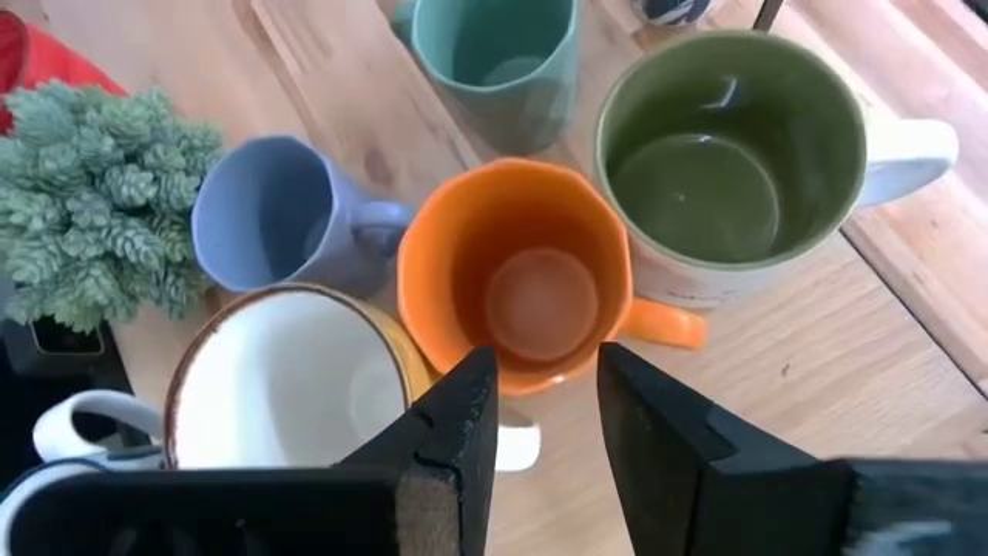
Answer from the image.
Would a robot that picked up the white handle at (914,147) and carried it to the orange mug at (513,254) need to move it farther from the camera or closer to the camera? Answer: farther
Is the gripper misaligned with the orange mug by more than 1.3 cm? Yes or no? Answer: yes
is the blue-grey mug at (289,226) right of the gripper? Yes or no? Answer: no
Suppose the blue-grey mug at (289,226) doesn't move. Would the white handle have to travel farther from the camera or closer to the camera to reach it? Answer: farther
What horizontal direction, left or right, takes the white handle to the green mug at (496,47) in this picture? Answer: left
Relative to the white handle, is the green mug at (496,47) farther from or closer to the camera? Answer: farther
